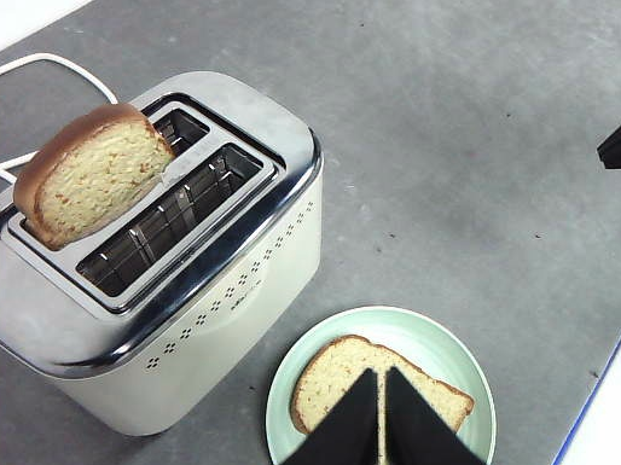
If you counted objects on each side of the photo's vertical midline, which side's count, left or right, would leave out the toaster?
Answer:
right
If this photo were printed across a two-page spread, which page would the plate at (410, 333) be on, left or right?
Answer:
right
